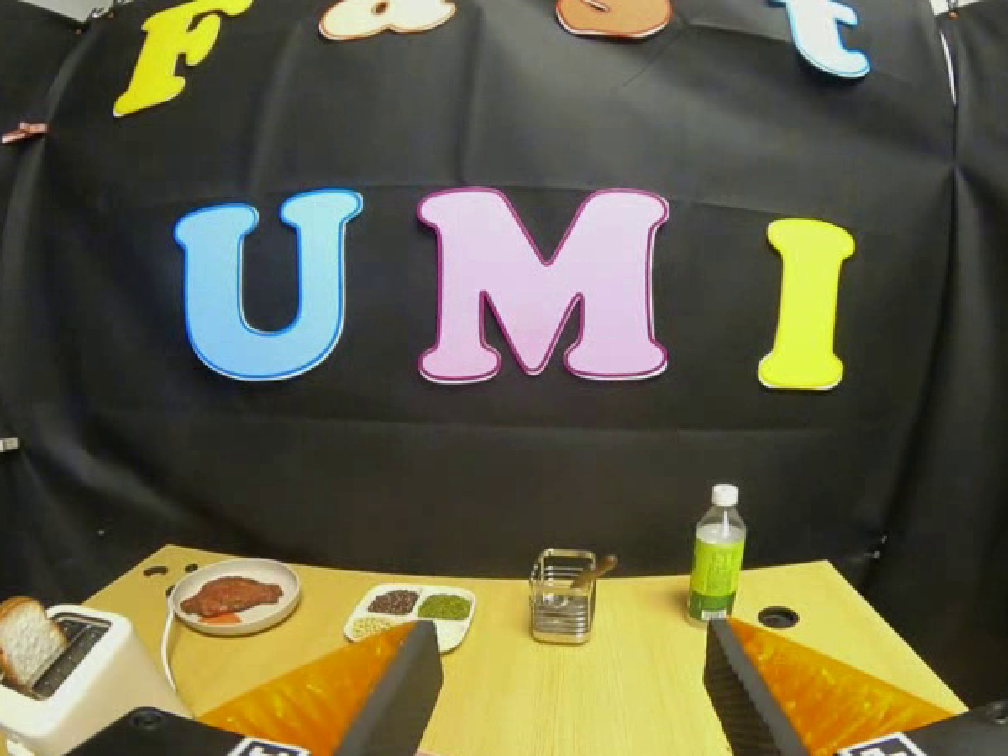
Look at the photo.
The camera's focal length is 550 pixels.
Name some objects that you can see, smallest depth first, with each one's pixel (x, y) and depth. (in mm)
1. metal wire basket: [563, 587], 603 mm
2. green bottle: [719, 536], 605 mm
3. brown cooked meat: [222, 595], 605 mm
4. colorful letter sign: [219, 331], 728 mm
5. colorful letter sign: [602, 264], 768 mm
6. colorful letter sign: [802, 357], 849 mm

